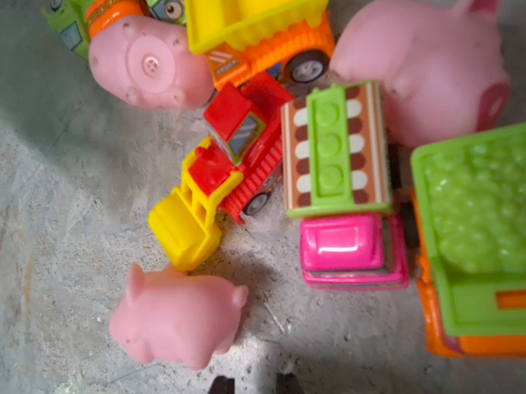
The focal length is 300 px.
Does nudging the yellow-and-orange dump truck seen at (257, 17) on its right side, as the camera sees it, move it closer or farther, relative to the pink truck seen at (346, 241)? Farther
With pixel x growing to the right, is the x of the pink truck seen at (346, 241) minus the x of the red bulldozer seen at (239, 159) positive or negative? Positive
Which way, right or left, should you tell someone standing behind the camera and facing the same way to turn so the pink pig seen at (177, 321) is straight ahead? Left
